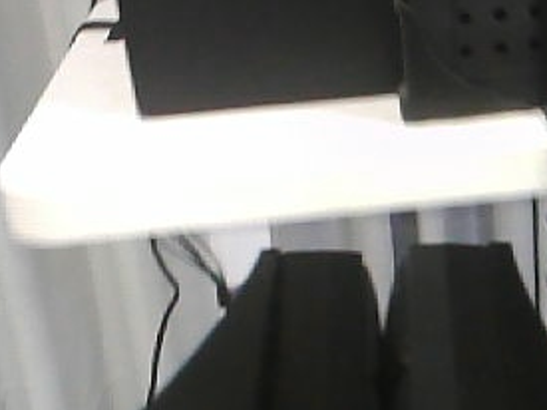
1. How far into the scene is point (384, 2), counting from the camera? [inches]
17.6 inches
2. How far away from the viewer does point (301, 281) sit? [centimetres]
10.9 centimetres
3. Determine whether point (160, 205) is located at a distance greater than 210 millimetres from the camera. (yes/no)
Yes
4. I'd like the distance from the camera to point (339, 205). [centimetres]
43.9 centimetres
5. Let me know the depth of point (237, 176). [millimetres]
442 millimetres
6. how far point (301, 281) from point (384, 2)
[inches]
14.1 inches
